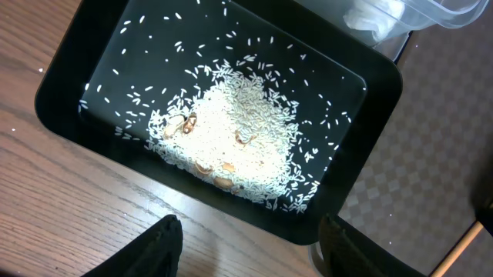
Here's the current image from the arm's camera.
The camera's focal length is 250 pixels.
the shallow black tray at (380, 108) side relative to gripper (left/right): right
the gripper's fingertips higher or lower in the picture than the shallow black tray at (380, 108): lower
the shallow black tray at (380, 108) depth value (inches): 9.4
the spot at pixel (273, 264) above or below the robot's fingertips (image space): below
